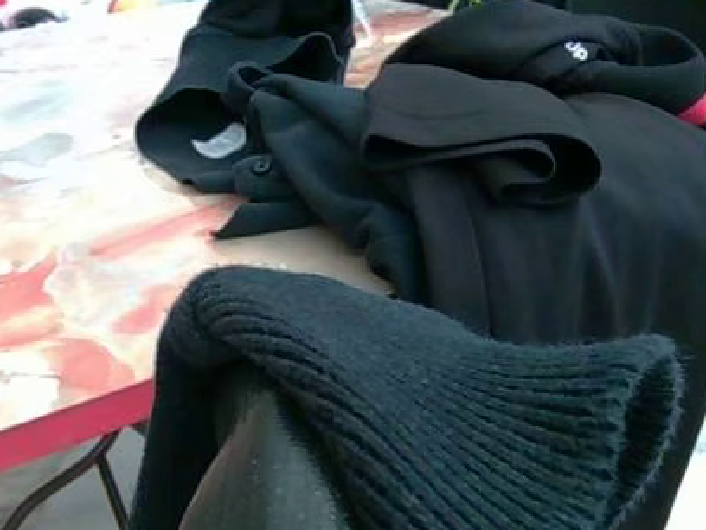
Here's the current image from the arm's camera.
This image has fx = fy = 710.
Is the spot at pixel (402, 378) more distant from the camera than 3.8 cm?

yes

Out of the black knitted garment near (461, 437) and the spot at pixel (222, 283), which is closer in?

The nearer one is the black knitted garment near (461, 437).

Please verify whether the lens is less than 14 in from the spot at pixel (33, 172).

no

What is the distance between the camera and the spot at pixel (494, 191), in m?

Around 0.292 m.

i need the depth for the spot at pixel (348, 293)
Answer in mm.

The depth is 89 mm.

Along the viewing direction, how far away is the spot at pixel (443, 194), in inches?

11.6 in from the camera.

